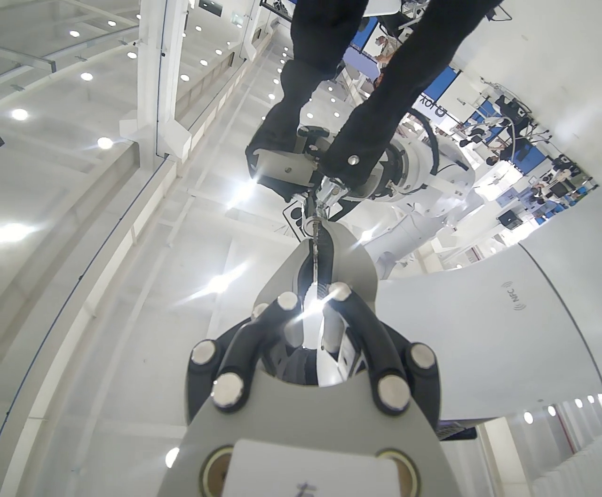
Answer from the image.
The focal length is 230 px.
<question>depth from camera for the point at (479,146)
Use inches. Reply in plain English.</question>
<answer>Looking through the camera, the point at (479,146) is about 108 inches away.</answer>
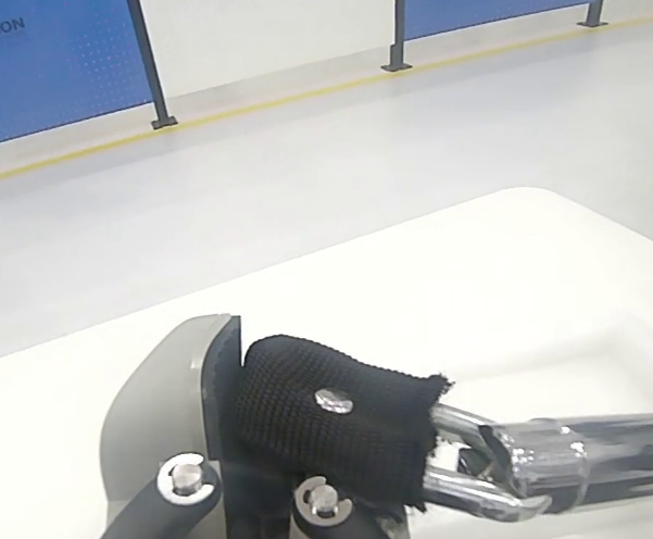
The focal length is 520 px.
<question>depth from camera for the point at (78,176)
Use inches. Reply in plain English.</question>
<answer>Looking through the camera, the point at (78,176) is about 105 inches away.</answer>
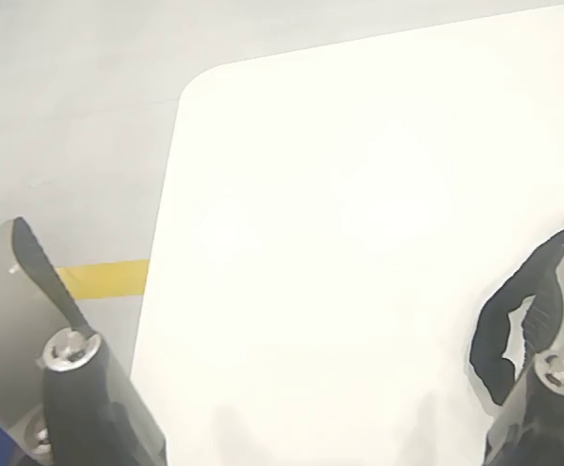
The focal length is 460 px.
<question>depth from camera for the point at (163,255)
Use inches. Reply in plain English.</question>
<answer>Looking through the camera, the point at (163,255) is about 15 inches away.</answer>
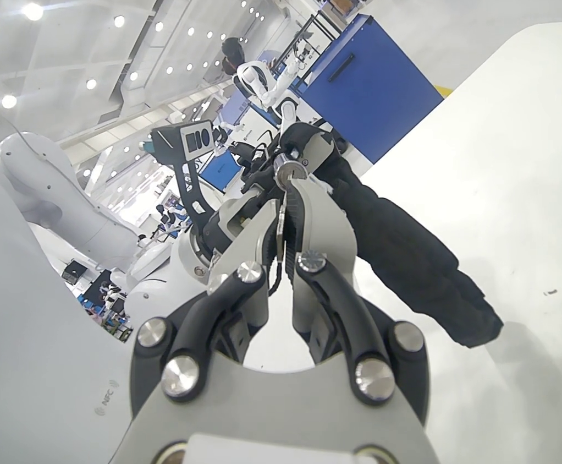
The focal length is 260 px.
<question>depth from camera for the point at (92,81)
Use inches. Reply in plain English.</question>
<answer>Looking through the camera, the point at (92,81) is about 151 inches away.</answer>
